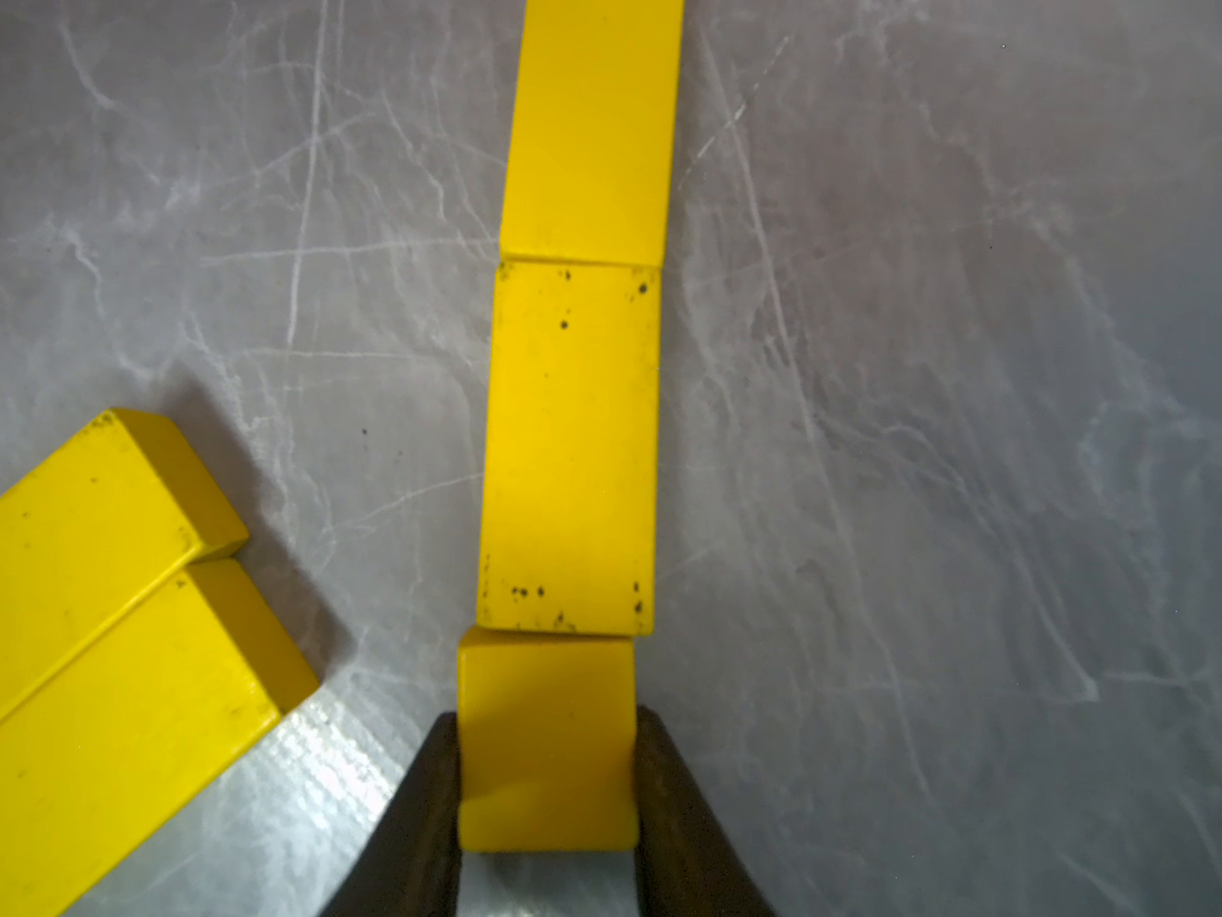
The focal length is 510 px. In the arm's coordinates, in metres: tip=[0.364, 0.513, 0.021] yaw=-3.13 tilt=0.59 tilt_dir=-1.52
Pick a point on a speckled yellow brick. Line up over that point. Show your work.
Speckled yellow brick: at (570, 444)
Where the gripper would land: (553, 741)
Gap right in the image ≈ 0.003 m
Gap up in the image ≈ 0.050 m
Image right, in the arm's axes = (cos(yaw), sin(yaw)) = (cos(-3.13), sin(-3.13)) = (-1.000, -0.012)
Image up, in the arm's axes = (-sin(yaw), cos(yaw)) = (0.012, -1.000)
Move = gap right · image right + gap up · image up = 0.003 · (-1.000, -0.012) + 0.050 · (0.012, -1.000) = (-0.002, -0.050) m
Goal = tip + move = (0.364, 0.513) + (-0.002, -0.050) = (0.362, 0.463) m
Length of the move = √((-0.002)² + (-0.050)²) = 0.050 m
Already lined up (within 0.02 m)? 0.050 ≥ 0.02, so no
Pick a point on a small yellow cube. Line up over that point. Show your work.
Small yellow cube: at (547, 715)
Where the gripper would land: (553, 741)
Gap right in the image ≈ -0.001 m
Gap up in the image ≈ 0.007 m
Image right, in the arm's axes = (cos(yaw), sin(yaw)) = (cos(-3.13), sin(-3.13)) = (-1.000, -0.012)
Image up, in the arm's axes = (-sin(yaw), cos(yaw)) = (0.012, -1.000)
Move = gap right · image right + gap up · image up = -0.001 · (-1.000, -0.012) + 0.007 · (0.012, -1.000) = (0.001, -0.007) m
Goal = tip + move = (0.364, 0.513) + (0.001, -0.007) = (0.365, 0.506) m
Length of the move = √(0.001² + (-0.007)²) = 0.007 m
Already lined up (within 0.02 m)? 0.007 < 0.02, so yes
